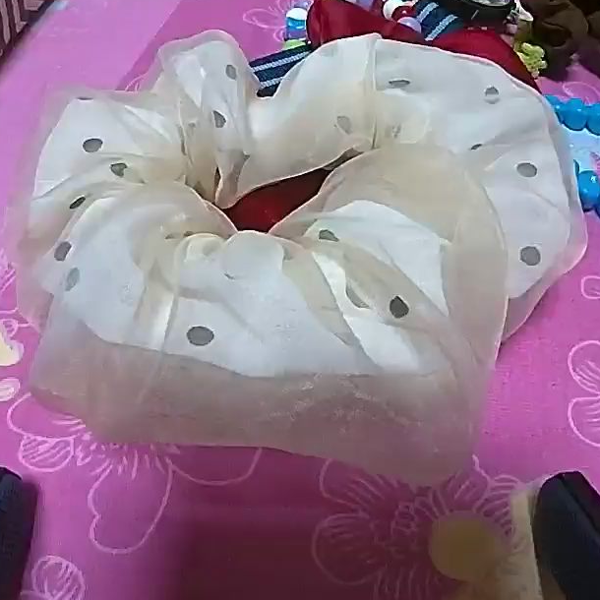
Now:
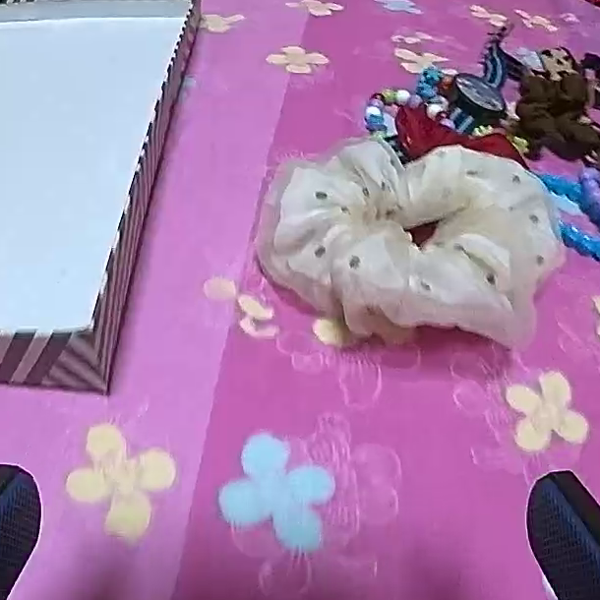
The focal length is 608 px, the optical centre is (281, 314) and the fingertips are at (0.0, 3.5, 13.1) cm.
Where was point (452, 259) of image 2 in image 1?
[301, 262]
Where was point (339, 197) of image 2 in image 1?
[127, 144]
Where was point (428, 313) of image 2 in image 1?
[195, 394]
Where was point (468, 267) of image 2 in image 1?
[337, 278]
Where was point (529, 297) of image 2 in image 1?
[499, 331]
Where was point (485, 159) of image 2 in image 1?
[428, 59]
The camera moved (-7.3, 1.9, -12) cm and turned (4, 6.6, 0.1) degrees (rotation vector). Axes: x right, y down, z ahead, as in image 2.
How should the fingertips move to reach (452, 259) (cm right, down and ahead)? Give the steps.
Match in image 1: (301, 262)
Lens distortion: small
Corrected for the turn = (301, 262) rotated by (-4, -6.6, -0.1) degrees = (231, 305)
Parallax in x = 231 − 452 = -221 px
Pixels from centre = 231 − 281 = -50 px
Depth = (focal length × move right − pixels from centre × move ahead) / parallax = (608 × (-7.3) − (-50) × (-12)) / (-221) = (-4438.4 − 600) / (-221) = -5038.4 / (-221) = 22.8 cm
Right of the camera ≈ 6.6 cm
Down from the camera ≈ -2.2 cm
From the fingertips = (right, down, depth) − fingertips = (6.6, -2.2, 22.8) − (0.0, 3.5, 13.1) = (6.6, -5.7, 9.7) cm
Between the fingers? no
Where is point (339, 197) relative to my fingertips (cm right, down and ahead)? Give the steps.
Match in image 1: (127, 144)
Lens distortion: small
Corrected for the turn = (127, 144) rotated by (-4, -6.6, -0.1) degrees = (53, 184)
Parallax in x = 53 − 339 = -286 px
Pixels from centre = 53 − 281 = -228 px
Depth = (focal length × move right − pixels from centre × move ahead) / parallax = (608 × (-7.3) − (-228) × (-12)) / (-286) = (-4438.4 − 2736) / (-286) = -7174.4 / (-286) = 25.1 cm
Right of the camera = (x − centre x) × depth / focal length = (339 − 281) × 25.1 / 608 = 2.4 cm
Down from the camera = (y − centre y) × depth / focal length = (197 − 314) × 25.1 / 608 = -4.8 cm
From the fingertips = (right, down, depth) − fingertips = (2.4, -4.8, 25.1) − (0.0, 3.5, 13.1) = (2.4, -8.3, 12.0) cm
Between the fingers? no
